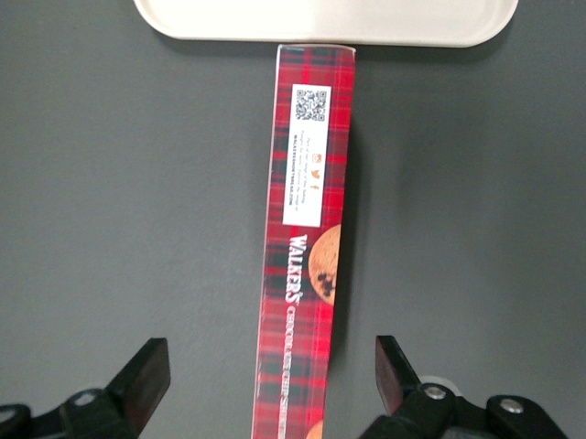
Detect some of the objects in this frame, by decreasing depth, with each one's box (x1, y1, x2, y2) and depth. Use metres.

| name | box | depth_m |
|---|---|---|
| white tray | [135, 0, 518, 47] | 0.245 |
| red plaid cookie box | [252, 45, 354, 439] | 0.181 |

